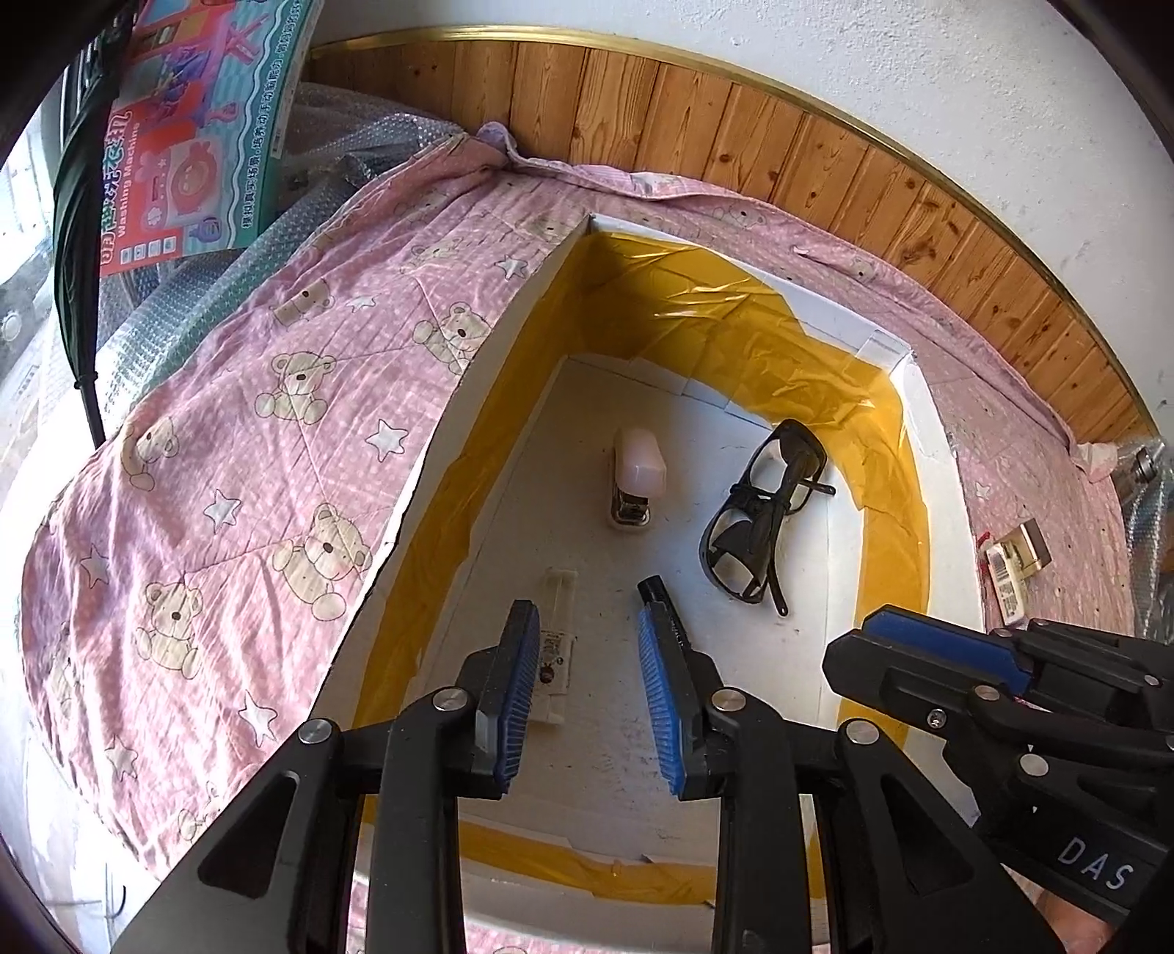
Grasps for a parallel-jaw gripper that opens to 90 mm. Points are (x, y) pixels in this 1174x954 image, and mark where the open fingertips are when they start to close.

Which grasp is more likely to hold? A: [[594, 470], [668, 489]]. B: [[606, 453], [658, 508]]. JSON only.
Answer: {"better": "A", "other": "blocked"}

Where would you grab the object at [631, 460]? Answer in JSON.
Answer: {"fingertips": [[589, 473], [669, 481]]}

